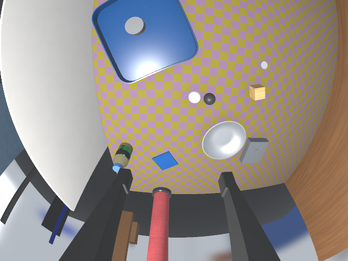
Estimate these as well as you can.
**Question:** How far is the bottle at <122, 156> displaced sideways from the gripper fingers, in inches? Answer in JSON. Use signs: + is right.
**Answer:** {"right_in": -6.4}

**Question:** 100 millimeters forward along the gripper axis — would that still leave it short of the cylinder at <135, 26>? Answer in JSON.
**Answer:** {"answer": true}

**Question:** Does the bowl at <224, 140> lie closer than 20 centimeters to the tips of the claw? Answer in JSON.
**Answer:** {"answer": false}

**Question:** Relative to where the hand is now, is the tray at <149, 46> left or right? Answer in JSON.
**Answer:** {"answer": "left"}

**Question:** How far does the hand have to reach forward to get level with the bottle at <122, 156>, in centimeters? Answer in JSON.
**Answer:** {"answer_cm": 20.3}

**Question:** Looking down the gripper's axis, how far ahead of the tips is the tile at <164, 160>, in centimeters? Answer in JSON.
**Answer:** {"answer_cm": 27.2}

